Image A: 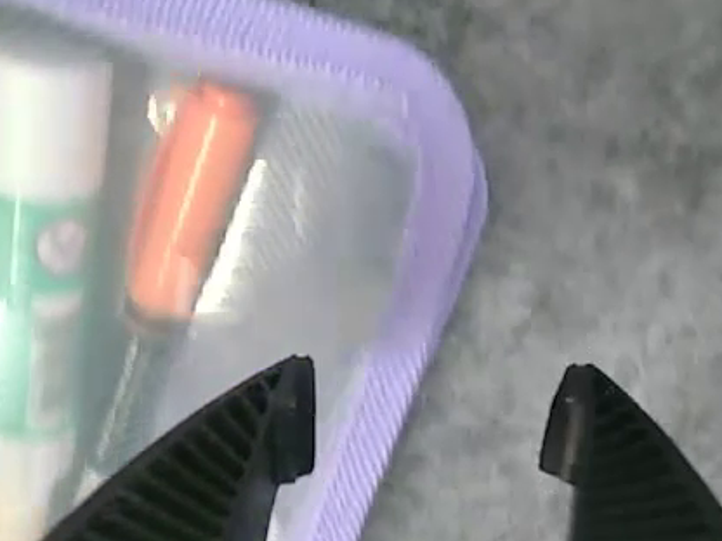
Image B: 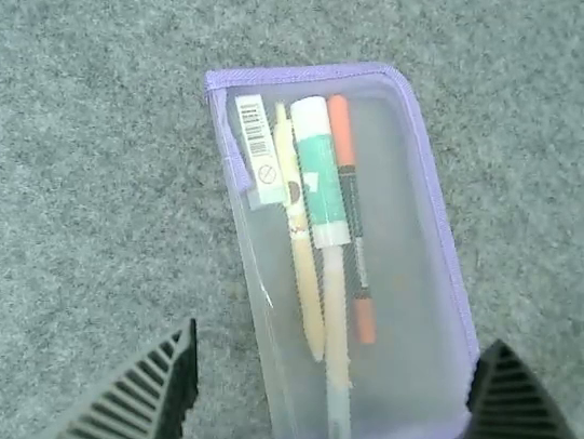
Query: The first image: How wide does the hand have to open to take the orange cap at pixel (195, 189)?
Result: Maybe 1.7 centimetres.
